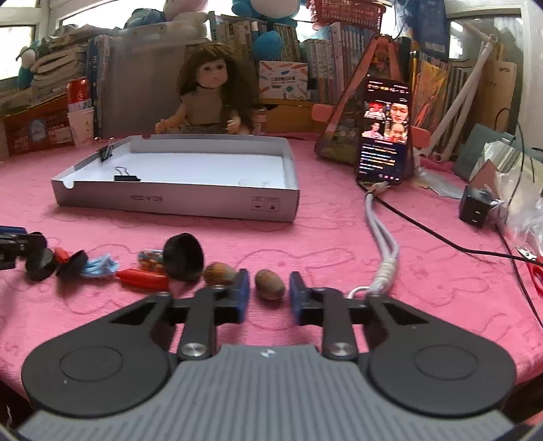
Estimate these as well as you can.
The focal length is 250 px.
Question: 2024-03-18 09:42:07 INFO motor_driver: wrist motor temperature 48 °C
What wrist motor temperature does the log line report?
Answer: The log line reports a wrist motor temperature of 48 °C.

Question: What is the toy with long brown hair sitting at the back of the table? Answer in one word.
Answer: Doll

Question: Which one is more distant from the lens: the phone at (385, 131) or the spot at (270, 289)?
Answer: phone

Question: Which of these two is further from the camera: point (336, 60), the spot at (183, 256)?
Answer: point (336, 60)

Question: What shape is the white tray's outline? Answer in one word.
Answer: Rectangular

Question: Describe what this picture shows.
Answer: A black gripper reaches over a pink surface scattered with small objects, with a white tray, a lit screen, a doll and shelves of books behind them.

